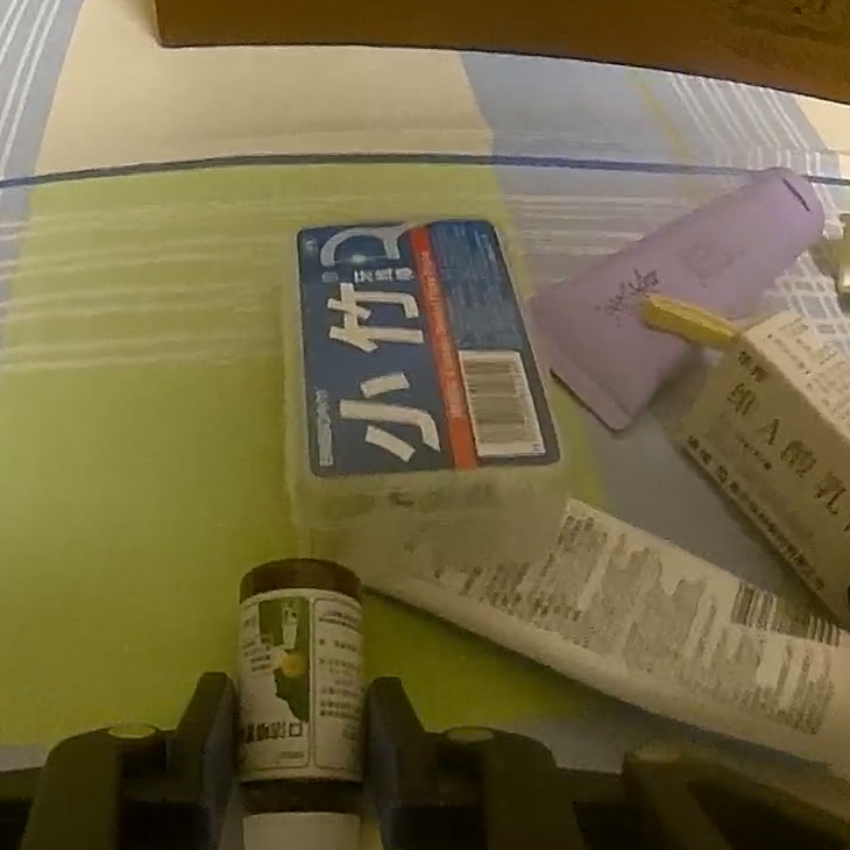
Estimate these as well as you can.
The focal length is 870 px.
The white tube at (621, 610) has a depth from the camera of seventeen centimetres.
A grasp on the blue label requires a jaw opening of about five centimetres.
